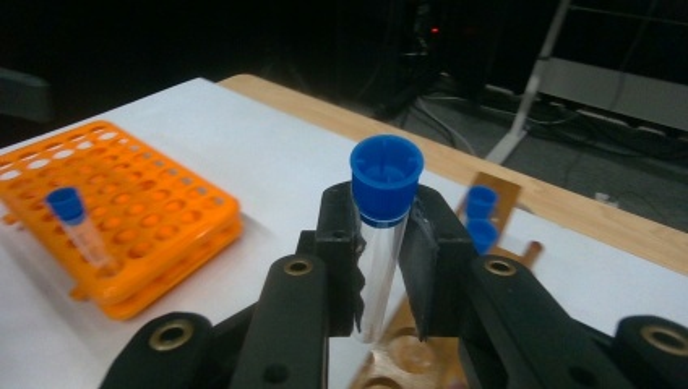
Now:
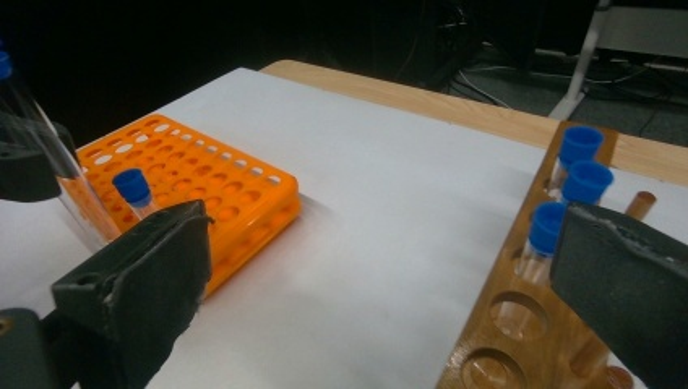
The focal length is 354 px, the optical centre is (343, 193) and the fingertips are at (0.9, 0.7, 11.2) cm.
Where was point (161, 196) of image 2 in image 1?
[98, 210]
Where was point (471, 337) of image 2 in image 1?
[367, 369]
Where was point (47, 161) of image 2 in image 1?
out of view
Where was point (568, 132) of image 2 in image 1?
[472, 191]
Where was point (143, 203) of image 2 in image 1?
[78, 221]
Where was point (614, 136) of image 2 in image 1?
[515, 190]
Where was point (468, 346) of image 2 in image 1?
[363, 376]
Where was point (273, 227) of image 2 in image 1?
[213, 247]
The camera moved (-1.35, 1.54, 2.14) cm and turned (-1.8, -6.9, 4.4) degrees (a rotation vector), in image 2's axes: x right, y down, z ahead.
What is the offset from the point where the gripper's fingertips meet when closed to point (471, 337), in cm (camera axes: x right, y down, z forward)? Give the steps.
Same point in image 1: (367, 369)
Lens distortion: small
Corrected for the turn = (367, 369) rotated by (1.8, 6.9, -4.4) degrees = (423, 354)
Shift in x = 423 - 471 = -48 px
Pixels from centre = 423 - 343 = 80 px
Depth = (focal length * move right - pixels from centre * move ahead) / shift = (354 * (-1.35) - 80 * 2.14) / (-48) = (-477.9 - 171.2) / (-48) = -649.1 / (-48) = 13.5 cm
Right of the camera = (x - centre x) * depth / focal length = (471 - 343) * 13.5 / 354 = 4.9 cm
Down from the camera = (y - centre y) * depth / focal length = (337 - 193) * 13.5 / 354 = 5.5 cm
From the fingertips = (right, down, depth) - fingertips = (4.9, 5.5, 13.5) - (0.9, 0.7, 11.2) = (4.0, 4.8, 2.3) cm
Between the fingers? no
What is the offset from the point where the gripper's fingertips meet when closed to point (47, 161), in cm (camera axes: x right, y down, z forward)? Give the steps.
Same point in image 1: out of view, so can't triangulate
Estimated depth ≈ 14.4 cm
Right of the camera ≈ -12.2 cm
Down from the camera ≈ -1.3 cm
From the fingertips = (right, down, depth) - fingertips = (-12.2, -1.3, 14.4) - (0.9, 0.7, 11.2) = (-13.1, -2.0, 3.2) cm
Between the fingers? no
